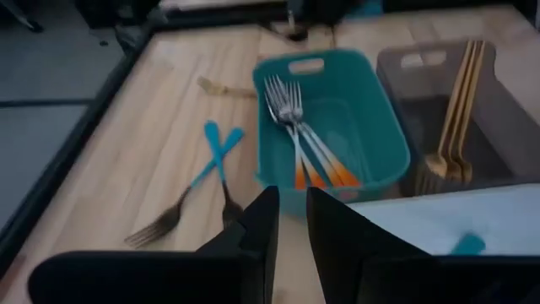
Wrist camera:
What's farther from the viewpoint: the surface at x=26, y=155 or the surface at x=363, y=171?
The farther one is the surface at x=26, y=155.
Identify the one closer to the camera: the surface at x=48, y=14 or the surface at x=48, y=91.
The surface at x=48, y=91 is closer to the camera.
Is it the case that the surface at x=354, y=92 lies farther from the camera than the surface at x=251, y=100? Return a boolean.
false
